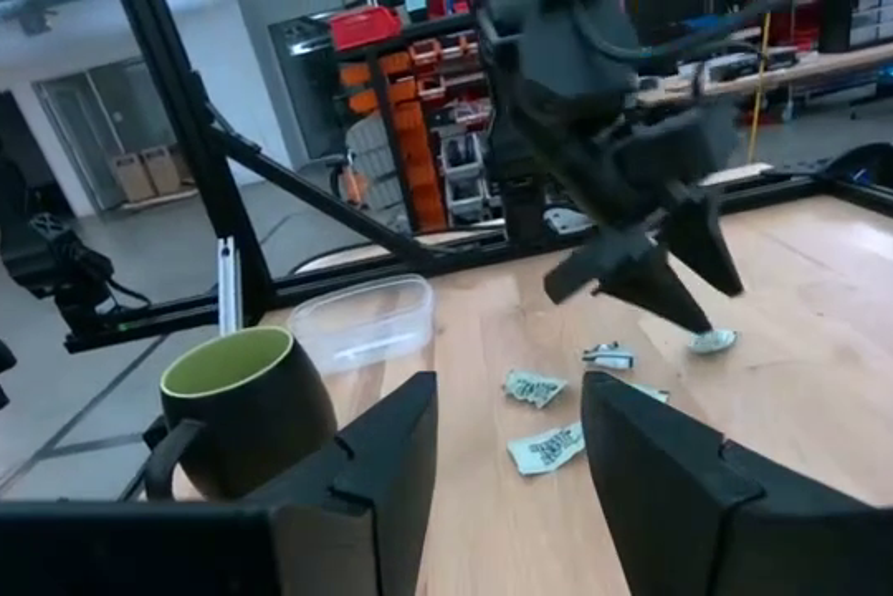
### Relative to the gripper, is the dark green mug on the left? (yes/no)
Yes

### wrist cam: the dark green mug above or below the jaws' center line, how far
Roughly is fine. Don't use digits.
Down: five inches

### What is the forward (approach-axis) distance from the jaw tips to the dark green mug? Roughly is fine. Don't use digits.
Seven inches

